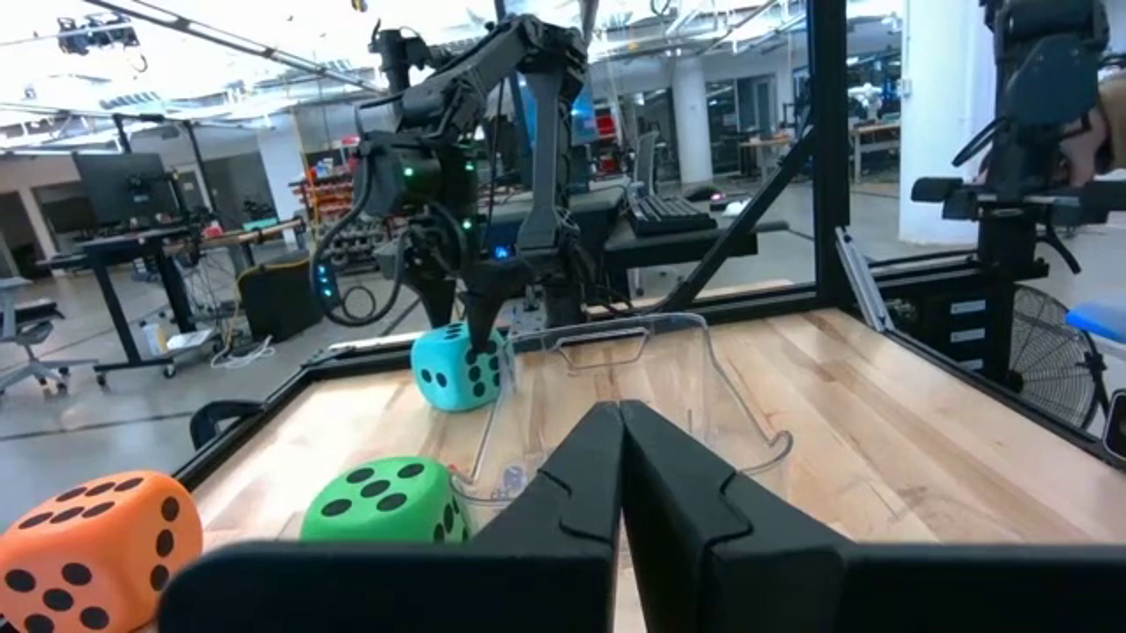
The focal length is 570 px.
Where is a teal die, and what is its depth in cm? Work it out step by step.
Location: (454, 371)
Edges: (453, 411), (457, 323)
Apparent span = sqrt((457 - 453)^2 + (411 - 323)^2) = 88 px
True span ≈ 9.7 cm
Distance = focal length * true span / apparent span = 570 * 9.7 / 88 = 62.8 cm
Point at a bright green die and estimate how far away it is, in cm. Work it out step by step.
Location: (389, 502)
Edges: (314, 499), (454, 499)
Apparent span = 454 - 314 = 140 px
True span ≈ 8.1 cm
Distance = focal length * true span / apparent span = 570 * 8.1 / 140 = 33.0 cm
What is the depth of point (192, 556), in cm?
40.0
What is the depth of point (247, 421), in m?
0.640
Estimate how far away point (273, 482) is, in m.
0.525
